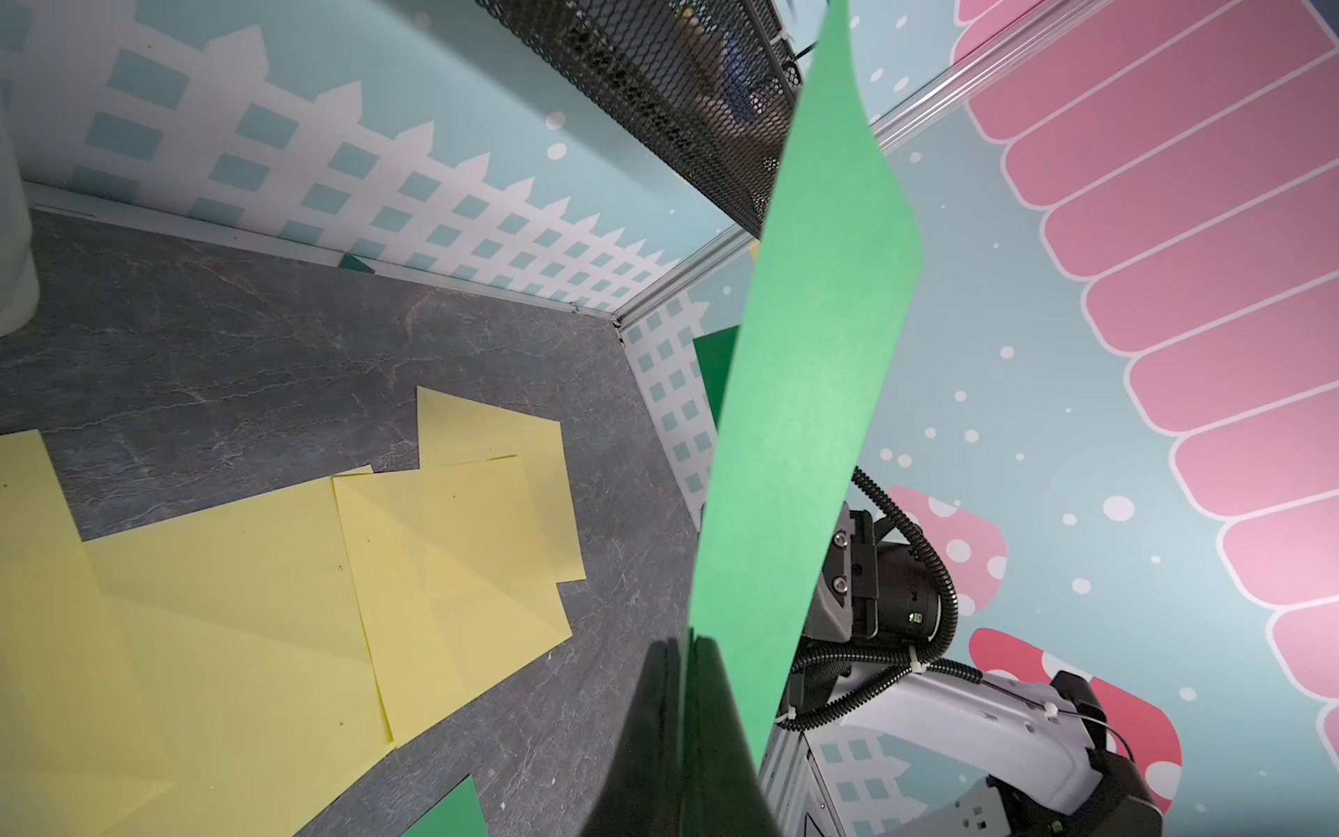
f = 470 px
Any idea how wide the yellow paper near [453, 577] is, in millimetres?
Roughly 177 mm
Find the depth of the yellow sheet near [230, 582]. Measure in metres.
Roughly 0.29 m
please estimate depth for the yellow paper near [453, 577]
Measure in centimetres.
Roughly 41 cm
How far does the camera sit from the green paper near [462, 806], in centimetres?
Roughly 35 cm
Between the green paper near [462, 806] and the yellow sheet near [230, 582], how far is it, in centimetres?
Roughly 22 cm
